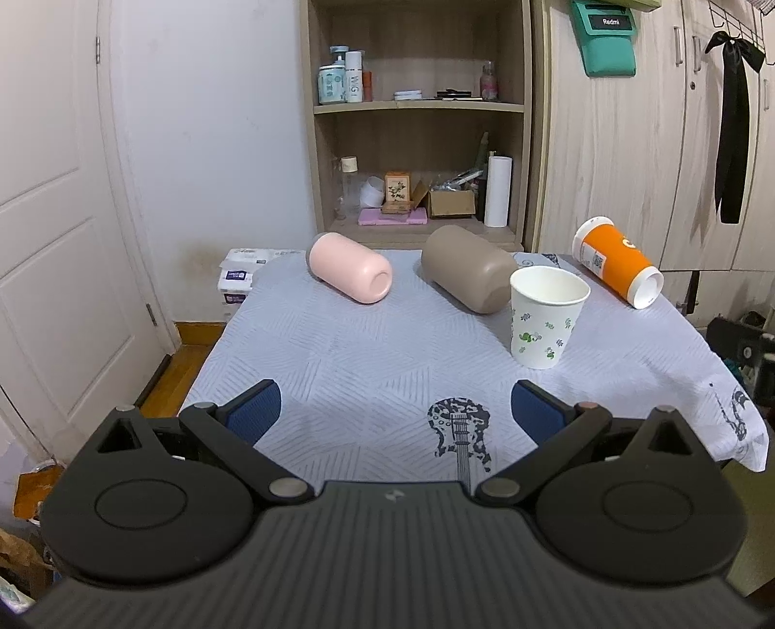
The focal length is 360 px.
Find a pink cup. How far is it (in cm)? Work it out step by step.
Pixel: (348, 267)
Endpoints: (336, 290), (363, 245)
Span in pixels = √((363 - 336)² + (290 - 245)²) = 52 px
True span ≈ 6.2 cm
Distance = focal length · true span / span in pixels = 360 · 6.2 / 52 = 42.9 cm
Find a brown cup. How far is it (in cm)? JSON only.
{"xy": [468, 275], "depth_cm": 38.1}
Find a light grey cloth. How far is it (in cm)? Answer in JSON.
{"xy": [368, 358], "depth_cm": 34.5}
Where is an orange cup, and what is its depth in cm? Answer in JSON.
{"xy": [615, 260], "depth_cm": 41.6}
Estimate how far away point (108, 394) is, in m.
1.014
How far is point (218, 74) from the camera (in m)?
0.928
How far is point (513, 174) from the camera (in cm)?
81.5
